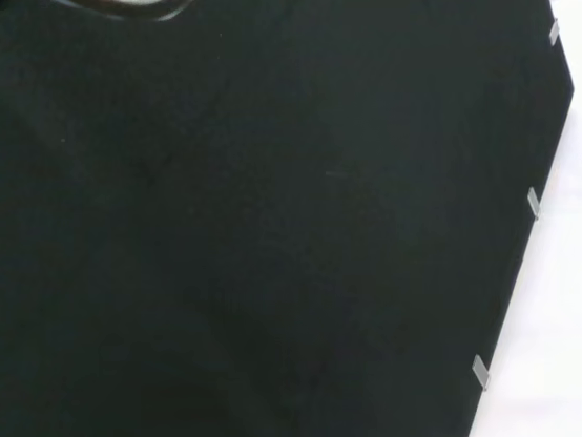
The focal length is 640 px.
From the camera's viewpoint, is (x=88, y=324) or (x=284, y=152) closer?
(x=88, y=324)

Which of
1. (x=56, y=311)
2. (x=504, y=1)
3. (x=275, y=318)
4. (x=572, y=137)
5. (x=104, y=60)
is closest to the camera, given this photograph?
(x=56, y=311)

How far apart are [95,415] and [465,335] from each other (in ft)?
1.51

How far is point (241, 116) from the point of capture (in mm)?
434

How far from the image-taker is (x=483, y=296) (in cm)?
73.8

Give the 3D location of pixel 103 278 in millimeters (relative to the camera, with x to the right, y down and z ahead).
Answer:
(-102, 33, 349)

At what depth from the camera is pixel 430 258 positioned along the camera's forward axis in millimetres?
641

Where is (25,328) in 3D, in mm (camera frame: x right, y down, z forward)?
(-130, 54, 315)

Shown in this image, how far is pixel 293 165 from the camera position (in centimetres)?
47.7

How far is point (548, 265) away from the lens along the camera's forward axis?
2.662 feet

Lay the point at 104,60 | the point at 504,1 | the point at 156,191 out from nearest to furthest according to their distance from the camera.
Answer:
the point at 104,60, the point at 156,191, the point at 504,1

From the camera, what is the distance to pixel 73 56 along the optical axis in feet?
1.10

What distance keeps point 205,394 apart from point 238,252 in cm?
9.3

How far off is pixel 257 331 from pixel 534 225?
550 millimetres

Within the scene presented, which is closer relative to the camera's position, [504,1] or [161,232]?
[161,232]

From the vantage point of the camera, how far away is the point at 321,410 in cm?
50.0

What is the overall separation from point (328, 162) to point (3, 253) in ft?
0.89

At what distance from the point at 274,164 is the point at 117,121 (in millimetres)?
136

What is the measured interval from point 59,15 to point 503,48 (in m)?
0.61

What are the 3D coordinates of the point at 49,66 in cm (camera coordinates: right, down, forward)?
(-12.3, -7.7, 32.6)

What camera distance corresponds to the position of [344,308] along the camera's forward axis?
52.4 centimetres

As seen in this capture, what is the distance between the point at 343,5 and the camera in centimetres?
52.9

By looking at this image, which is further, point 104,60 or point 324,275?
point 324,275
